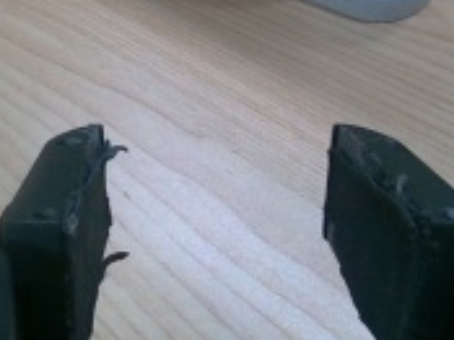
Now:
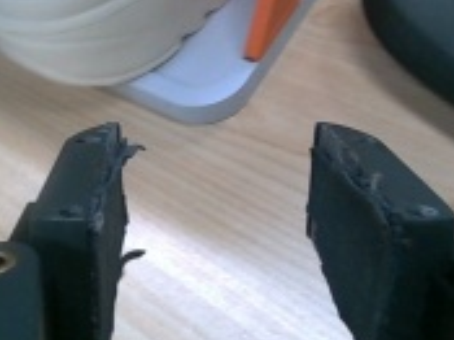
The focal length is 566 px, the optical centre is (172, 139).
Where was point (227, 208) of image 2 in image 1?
[415, 102]
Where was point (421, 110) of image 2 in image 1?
out of view
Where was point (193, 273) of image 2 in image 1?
hidden
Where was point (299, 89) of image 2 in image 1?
out of view
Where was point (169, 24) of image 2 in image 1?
out of view
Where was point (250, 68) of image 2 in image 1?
out of view
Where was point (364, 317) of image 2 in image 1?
on the gripper
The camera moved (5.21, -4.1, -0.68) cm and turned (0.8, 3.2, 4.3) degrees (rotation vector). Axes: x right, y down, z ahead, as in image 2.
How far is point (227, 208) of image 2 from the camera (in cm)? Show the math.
Match in image 1: (415, 102)
Lens distortion: small
With the camera's turn undone = (415, 102) rotated by (-0.8, -3.2, -4.3) degrees = (375, 94)
Parallax in x = 375 - 227 = 148 px
Pixels from centre = 375 - 172 = 203 px
Depth = (focal length * move right - pixels from centre * move ahead) / parallax = (566 * 5.21 - 203 * (-0.68)) / 148 = (2948.86 - (-138.04)) / 148 = 3086.9 / 148 = 20.9 cm
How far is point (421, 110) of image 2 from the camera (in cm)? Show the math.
Match in image 1: out of view, so can't triangulate
Depth by eye ≈ 21.3 cm
